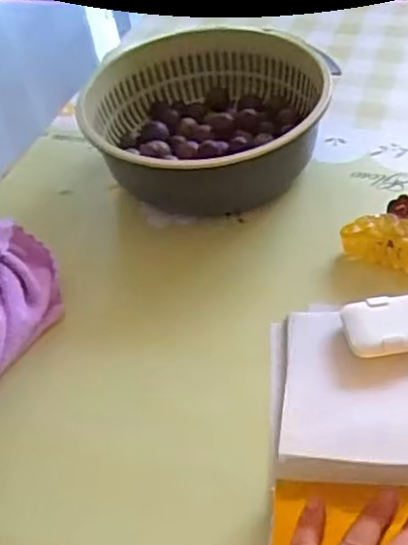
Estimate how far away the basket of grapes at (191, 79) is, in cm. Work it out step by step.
Edges: (75, 104), (329, 104)
Actual size ≈ 24.1 cm
Size in the image = 329 − 75 = 254 px
Focal length ≈ 680 px
Depth = focal length × actual size / size in the image = 680 × 24.1 / 254 = 64.5 cm
